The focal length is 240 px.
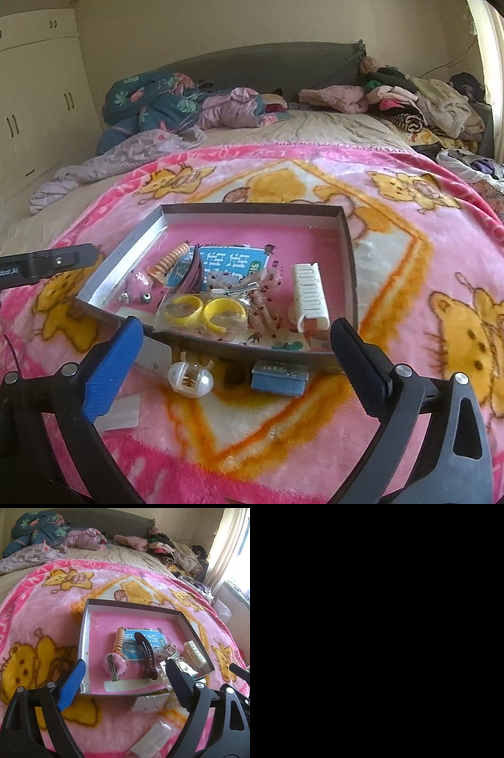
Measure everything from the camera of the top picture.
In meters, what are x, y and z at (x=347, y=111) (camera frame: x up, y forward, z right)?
(0.910, 1.267, 0.636)

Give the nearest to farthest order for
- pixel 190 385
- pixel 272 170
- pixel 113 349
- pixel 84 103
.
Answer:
1. pixel 113 349
2. pixel 190 385
3. pixel 272 170
4. pixel 84 103

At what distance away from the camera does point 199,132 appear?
1.02 m

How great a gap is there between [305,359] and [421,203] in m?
0.41

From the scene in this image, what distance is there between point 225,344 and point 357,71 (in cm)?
209.9

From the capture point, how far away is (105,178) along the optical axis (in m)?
0.85

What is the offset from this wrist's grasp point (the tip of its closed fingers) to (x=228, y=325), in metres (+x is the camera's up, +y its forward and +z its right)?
(-0.022, 0.060, -0.012)

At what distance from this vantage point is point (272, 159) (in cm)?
60.8

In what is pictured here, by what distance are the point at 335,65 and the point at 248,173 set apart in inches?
66.05

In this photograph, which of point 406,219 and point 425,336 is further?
point 406,219

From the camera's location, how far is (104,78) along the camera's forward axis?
176.8 centimetres

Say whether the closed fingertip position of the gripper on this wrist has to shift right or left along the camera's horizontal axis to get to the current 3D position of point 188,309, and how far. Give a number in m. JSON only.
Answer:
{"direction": "left", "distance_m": 0.047}

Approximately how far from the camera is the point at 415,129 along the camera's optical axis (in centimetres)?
108.5

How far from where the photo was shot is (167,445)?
0.14 metres

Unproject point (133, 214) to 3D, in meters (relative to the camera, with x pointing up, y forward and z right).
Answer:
(0.081, 0.458, -0.250)

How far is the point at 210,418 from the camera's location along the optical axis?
0.548 ft

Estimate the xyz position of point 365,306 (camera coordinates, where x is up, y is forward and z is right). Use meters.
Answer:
(-0.057, 0.230, 0.122)

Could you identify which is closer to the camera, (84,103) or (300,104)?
(300,104)

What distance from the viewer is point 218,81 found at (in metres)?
1.64

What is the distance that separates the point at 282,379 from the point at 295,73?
204.6cm

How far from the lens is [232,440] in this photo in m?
0.15

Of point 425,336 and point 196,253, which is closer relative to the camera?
point 425,336

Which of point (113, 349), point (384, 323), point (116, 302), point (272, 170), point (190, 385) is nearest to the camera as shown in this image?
point (113, 349)

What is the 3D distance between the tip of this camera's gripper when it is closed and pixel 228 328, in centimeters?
6.6

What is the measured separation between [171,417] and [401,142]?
1059 mm

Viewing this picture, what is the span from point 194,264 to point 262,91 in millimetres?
1923

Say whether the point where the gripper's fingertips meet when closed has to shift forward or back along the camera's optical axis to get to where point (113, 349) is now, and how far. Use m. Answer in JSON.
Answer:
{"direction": "back", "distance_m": 0.049}
